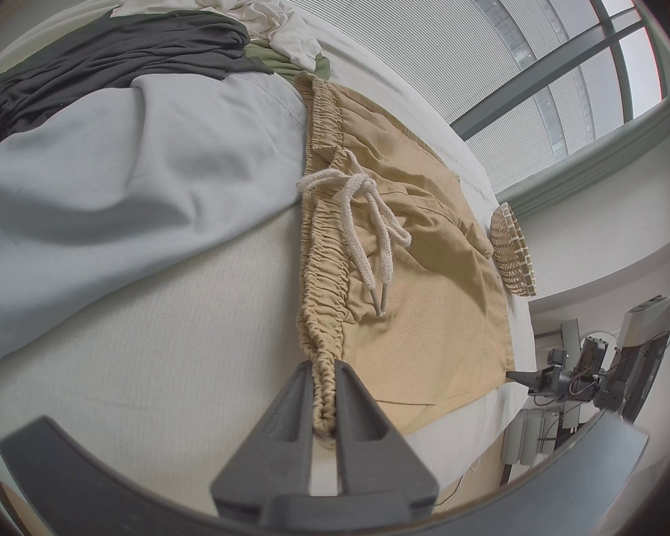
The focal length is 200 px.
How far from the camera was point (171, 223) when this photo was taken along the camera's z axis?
0.266ft

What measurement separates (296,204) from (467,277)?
0.243 m

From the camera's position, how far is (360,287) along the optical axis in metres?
0.120

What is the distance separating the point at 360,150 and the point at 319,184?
68 millimetres

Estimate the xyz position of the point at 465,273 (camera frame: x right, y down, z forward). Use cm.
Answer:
(17.5, 0.8, 24.7)

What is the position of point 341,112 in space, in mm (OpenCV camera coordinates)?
(9, -154, 169)

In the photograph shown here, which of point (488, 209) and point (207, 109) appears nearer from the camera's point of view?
point (207, 109)

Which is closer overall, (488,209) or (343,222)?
(343,222)

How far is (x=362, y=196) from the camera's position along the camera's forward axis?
0.135 meters

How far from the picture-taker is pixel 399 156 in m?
0.251

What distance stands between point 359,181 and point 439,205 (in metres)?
0.136

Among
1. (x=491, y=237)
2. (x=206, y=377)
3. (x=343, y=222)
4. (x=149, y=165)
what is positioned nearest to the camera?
(x=149, y=165)

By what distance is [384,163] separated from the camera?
0.587 feet

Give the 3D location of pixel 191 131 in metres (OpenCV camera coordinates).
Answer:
(-0.076, -0.073, 0.079)

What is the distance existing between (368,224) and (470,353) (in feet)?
0.763

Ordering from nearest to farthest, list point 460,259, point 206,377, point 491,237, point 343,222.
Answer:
point 206,377
point 343,222
point 460,259
point 491,237

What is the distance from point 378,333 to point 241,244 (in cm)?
11.3

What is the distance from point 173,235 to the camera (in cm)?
8.2

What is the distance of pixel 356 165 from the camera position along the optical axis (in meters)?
0.133

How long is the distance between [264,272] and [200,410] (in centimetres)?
8.7

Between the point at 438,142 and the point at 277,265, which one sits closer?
the point at 277,265

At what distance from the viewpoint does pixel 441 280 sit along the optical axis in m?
0.225

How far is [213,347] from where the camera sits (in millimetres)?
92
